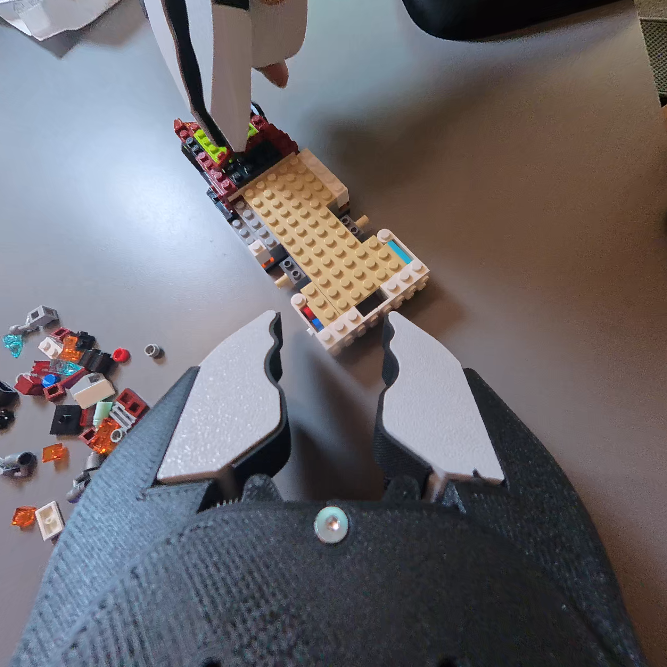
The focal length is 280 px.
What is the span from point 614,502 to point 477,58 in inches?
10.75

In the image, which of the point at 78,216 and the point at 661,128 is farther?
the point at 78,216

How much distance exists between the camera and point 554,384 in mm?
135

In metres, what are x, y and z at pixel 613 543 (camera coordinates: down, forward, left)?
(0.087, 0.116, -0.117)

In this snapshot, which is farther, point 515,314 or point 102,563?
point 515,314

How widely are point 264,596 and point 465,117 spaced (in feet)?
0.81

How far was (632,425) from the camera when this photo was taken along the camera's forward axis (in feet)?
0.41

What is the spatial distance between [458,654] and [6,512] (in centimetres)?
23.0

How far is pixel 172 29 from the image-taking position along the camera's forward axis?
0.420 feet

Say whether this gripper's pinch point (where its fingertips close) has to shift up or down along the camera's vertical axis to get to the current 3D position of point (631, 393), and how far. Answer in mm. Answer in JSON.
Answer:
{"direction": "down", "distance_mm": 37}

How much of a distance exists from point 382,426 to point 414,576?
32mm

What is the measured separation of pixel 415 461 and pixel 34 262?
0.27m

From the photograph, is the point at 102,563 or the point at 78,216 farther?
the point at 78,216

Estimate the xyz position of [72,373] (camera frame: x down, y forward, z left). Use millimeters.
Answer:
(24, 166, 154)

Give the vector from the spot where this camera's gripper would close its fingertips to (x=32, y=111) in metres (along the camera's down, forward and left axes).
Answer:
(-0.180, 0.093, 0.255)

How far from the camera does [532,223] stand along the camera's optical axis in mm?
158

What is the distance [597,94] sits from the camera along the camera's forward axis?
0.571 ft

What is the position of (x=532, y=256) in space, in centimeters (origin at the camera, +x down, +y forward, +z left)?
(-4.2, 15.3, -10.9)

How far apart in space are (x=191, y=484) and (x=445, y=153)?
0.21 m

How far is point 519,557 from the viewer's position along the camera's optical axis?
4.6 centimetres

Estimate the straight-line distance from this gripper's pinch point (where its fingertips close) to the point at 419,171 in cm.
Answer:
11.2

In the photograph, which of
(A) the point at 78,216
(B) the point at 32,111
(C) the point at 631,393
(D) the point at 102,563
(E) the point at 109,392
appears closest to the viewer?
(D) the point at 102,563

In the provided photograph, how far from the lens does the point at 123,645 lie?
3.7 centimetres

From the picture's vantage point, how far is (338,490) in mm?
135

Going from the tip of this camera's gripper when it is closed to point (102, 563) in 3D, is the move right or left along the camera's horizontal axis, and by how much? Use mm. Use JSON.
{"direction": "left", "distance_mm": 39}

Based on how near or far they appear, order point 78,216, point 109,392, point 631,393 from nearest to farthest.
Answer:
point 631,393, point 109,392, point 78,216

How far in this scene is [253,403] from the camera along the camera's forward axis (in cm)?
7.9
